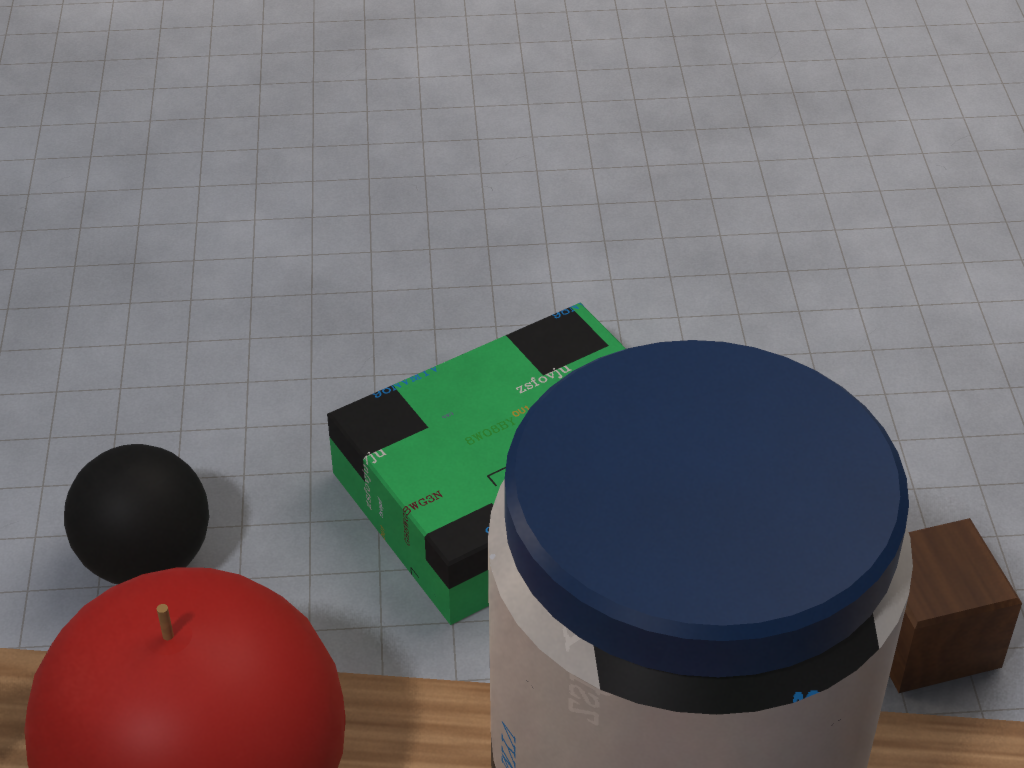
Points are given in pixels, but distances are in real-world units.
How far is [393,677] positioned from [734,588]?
0.18 m

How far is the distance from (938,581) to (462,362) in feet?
0.50

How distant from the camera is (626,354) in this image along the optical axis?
38.2 centimetres

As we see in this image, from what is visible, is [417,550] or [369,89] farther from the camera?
[369,89]

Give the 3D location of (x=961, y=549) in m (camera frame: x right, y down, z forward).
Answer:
(0.120, 0.044, 0.491)

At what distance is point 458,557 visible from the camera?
0.49 metres

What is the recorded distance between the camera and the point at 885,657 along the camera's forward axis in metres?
0.36

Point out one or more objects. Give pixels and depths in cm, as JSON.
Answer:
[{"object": "cube", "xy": [953, 609], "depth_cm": 47.7}]

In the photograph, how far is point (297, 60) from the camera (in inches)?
27.69

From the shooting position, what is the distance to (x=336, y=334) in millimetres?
595

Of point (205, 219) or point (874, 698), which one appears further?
point (205, 219)

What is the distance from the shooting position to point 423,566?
0.51m

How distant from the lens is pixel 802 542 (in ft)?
1.14

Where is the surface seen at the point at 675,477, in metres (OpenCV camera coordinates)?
(0.032, 0.018, 0.358)

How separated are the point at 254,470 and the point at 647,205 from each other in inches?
6.96

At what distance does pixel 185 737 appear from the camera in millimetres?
408

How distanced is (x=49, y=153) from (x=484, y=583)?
10.31 inches

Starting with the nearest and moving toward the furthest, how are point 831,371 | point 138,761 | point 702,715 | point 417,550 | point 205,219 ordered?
point 702,715, point 138,761, point 417,550, point 831,371, point 205,219
